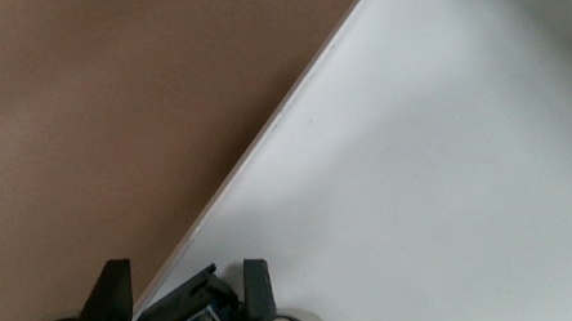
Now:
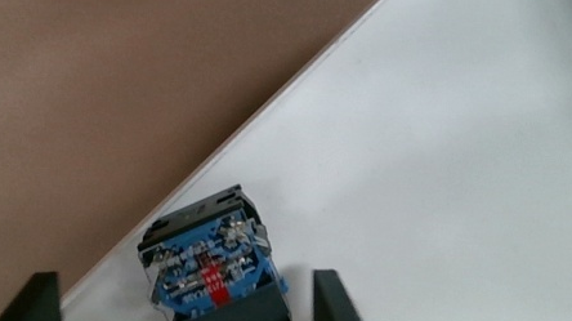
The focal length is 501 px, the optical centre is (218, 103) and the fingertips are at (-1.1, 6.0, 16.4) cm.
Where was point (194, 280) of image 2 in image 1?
out of view
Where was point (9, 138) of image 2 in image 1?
[3, 219]
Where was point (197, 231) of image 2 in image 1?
out of view
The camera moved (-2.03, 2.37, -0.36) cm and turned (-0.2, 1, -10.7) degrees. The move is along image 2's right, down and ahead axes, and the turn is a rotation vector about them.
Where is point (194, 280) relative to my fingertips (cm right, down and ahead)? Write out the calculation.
Match in image 1: out of view, so can't triangulate
Depth by eye ≈ 14.0 cm
Right of the camera = (x − centre x) × depth / focal length = (194 − 218) × 14.0 / 501 = -0.7 cm
Down from the camera = (y − centre y) × depth / focal length = (280 − 103) × 14.0 / 501 = 4.9 cm
Offset = (right, down, depth) − fingertips = (-0.7, 4.9, 14.0) − (-1.1, 6.0, 16.4) = (0.4, -1.1, -2.4) cm
Between the fingers? maybe
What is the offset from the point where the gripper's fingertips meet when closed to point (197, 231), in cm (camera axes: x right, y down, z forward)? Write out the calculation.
Match in image 1: out of view, so can't triangulate
Depth by eye ≈ 14.4 cm
Right of the camera = (x − centre x) × depth / focal length = (197 − 218) × 14.4 / 501 = -0.6 cm
Down from the camera = (y − centre y) × depth / focal length = (231 − 103) × 14.4 / 501 = 3.7 cm
Offset = (right, down, depth) − fingertips = (-0.6, 3.7, 14.4) − (-1.1, 6.0, 16.4) = (0.5, -2.3, -2.0) cm
Between the fingers? no
